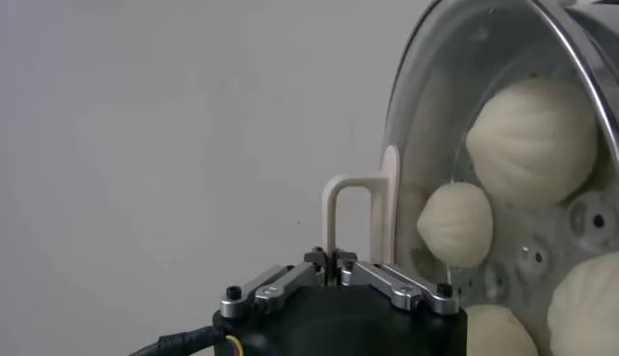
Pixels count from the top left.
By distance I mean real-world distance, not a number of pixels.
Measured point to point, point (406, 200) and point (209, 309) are 17.3 inches apart.
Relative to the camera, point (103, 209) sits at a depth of 21.8 inches.
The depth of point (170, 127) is 20.8 inches.
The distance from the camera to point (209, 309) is 22.7 inches.
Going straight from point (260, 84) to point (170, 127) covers 6.6 inches.
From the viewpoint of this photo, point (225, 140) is 20.9 inches away.
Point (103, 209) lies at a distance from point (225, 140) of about 9.9 inches.
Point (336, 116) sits 20.6 inches from the camera.
